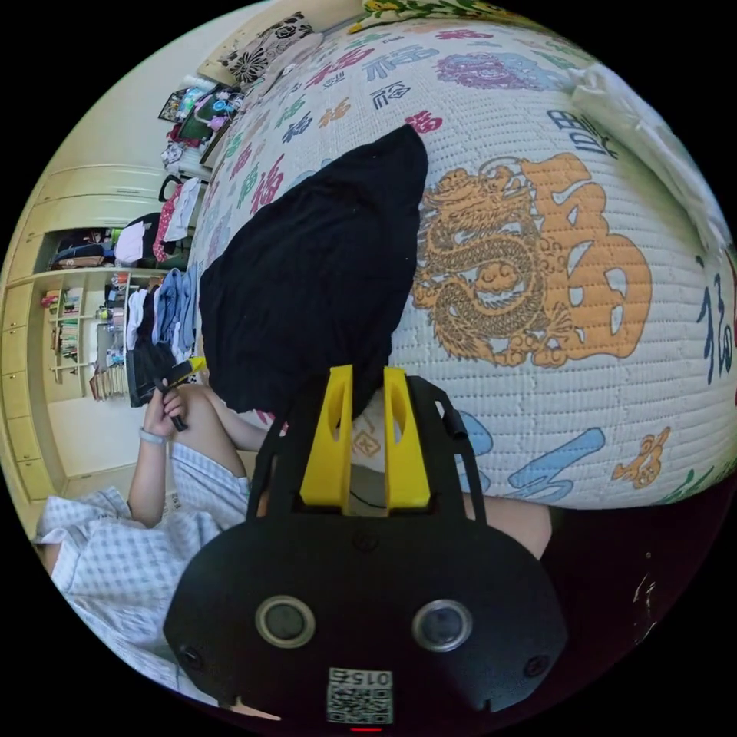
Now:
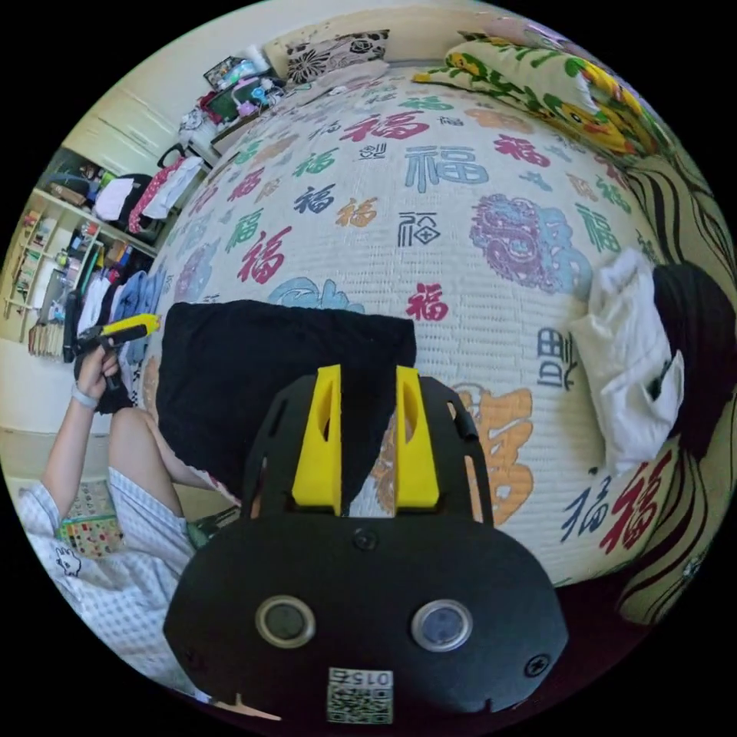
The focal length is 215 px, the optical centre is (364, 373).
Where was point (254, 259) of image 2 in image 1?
[260, 193]
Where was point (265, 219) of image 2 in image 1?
[262, 166]
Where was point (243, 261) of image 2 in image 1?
[252, 201]
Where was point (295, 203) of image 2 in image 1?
[282, 139]
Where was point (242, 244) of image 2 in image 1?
[249, 193]
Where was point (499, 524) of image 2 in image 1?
[635, 343]
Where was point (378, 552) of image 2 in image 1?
on the gripper
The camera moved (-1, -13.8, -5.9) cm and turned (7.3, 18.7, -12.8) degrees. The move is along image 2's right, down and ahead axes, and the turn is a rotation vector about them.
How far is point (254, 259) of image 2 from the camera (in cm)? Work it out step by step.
Match in image 1: (260, 193)
Lens distortion: too large to triangulate
Depth by eye ≈ 32.1 cm
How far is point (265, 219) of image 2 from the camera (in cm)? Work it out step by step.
Match in image 1: (262, 166)
Lens distortion: too large to triangulate
Depth by eye ≈ 33.3 cm
